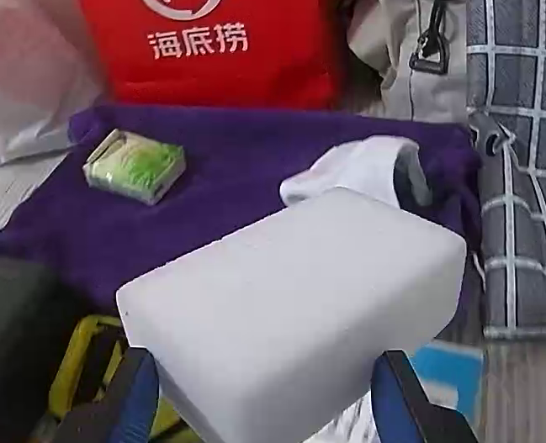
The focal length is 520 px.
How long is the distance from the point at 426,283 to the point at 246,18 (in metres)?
0.35

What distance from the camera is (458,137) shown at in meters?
0.37

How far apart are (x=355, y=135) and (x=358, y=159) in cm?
10.8

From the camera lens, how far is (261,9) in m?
0.41

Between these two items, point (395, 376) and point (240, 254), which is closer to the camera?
point (395, 376)

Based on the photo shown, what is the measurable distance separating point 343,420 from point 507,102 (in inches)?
9.67

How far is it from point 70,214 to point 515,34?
0.37 meters

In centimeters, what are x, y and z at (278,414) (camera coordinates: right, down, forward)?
(0.1, 3.9, 10.0)

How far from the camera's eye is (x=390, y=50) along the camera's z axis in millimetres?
420

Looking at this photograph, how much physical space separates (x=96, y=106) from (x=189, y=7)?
0.17 m

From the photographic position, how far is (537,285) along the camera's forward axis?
0.888 ft

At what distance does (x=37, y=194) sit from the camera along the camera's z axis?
409 millimetres

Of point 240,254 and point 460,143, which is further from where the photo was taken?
point 460,143

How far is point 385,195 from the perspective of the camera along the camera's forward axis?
275mm

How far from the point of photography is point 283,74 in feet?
1.47

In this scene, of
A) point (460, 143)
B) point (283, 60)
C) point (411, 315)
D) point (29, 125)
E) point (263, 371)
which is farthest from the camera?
point (29, 125)

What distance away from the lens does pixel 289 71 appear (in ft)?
1.46

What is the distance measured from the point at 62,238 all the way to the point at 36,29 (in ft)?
0.74

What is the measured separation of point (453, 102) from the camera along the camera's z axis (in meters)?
0.40

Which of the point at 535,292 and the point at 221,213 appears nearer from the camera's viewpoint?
the point at 535,292

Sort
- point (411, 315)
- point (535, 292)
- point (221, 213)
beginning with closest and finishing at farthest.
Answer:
point (411, 315) → point (535, 292) → point (221, 213)

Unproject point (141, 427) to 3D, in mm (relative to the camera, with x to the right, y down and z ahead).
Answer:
(-26, 42, 96)

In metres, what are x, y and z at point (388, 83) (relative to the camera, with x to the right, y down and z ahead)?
(0.106, -0.127, 0.458)
